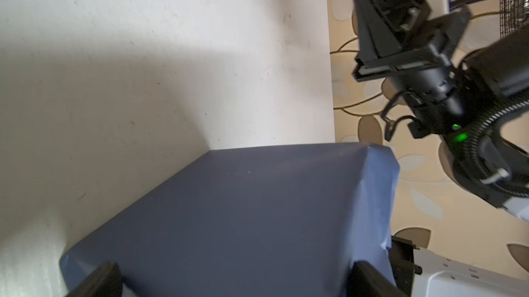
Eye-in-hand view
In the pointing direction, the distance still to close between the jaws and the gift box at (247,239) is 0.4 inches.
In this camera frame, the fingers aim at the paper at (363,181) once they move up.
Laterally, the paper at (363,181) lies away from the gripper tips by 2.5 inches right.
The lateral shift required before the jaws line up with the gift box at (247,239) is 0.2 inches right.
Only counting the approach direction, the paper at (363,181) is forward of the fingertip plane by 1.5 inches.
